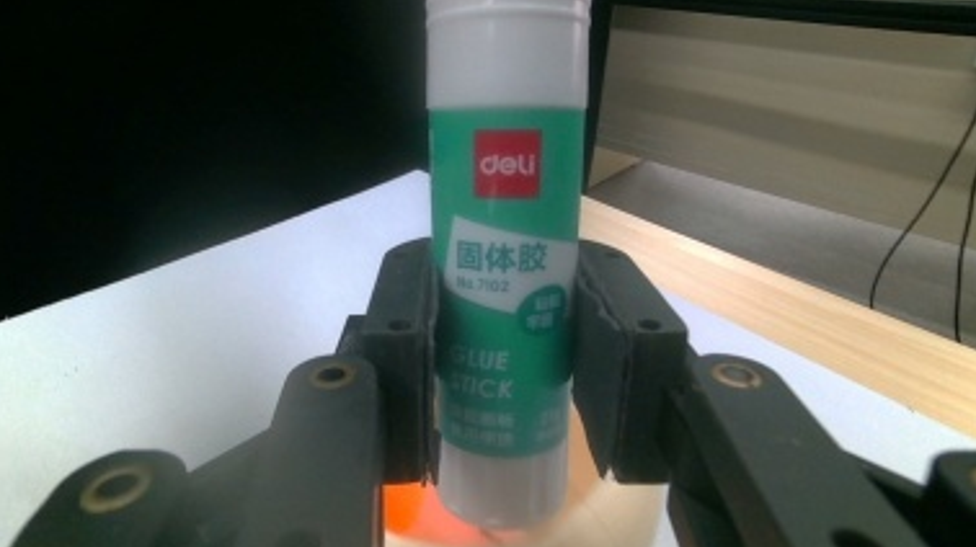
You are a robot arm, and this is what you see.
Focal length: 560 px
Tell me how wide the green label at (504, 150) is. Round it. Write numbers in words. two centimetres
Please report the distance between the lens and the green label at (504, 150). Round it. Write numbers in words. eight centimetres
